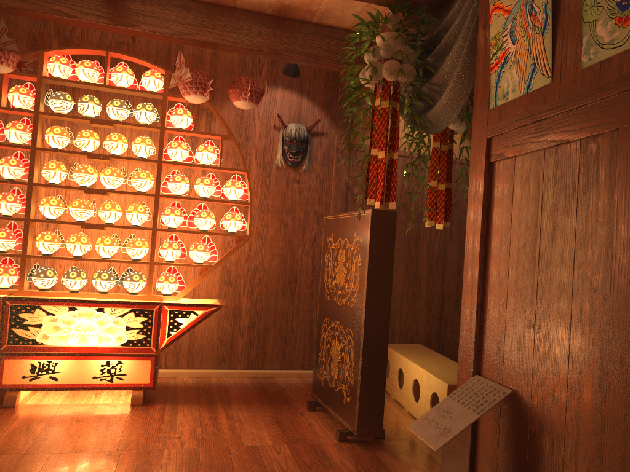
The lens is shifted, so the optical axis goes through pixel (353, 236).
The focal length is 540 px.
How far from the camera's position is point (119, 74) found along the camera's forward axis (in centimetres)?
345

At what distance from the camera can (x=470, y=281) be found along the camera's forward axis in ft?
7.32

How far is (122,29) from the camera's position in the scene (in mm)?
3327

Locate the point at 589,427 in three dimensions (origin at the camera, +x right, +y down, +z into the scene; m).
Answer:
(0.68, 0.55, 1.57)

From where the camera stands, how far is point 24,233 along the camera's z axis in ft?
10.8

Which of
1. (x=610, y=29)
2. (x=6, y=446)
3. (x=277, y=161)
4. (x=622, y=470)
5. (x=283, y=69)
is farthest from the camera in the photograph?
(x=277, y=161)

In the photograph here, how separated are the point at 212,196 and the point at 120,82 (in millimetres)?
1093

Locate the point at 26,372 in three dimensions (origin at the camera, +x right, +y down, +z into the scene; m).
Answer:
(-1.91, 0.80, 3.18)

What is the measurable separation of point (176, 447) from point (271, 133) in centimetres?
253

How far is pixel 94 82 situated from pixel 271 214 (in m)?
1.56

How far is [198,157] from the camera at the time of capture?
3.62m

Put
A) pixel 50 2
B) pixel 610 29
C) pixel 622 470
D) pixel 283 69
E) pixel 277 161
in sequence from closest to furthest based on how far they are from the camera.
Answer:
pixel 622 470, pixel 610 29, pixel 50 2, pixel 283 69, pixel 277 161

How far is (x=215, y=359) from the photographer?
4.22m

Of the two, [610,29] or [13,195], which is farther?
[13,195]

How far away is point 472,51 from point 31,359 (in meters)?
2.98

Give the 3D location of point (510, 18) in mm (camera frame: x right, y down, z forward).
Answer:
(593, -820, 2044)

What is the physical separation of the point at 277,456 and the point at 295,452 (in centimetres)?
10

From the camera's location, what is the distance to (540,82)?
6.14 ft

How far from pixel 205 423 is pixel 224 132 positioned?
223 cm

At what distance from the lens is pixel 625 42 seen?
1510mm

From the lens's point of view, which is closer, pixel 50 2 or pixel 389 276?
pixel 389 276

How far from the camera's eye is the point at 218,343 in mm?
4232

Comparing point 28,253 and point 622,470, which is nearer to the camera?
point 622,470
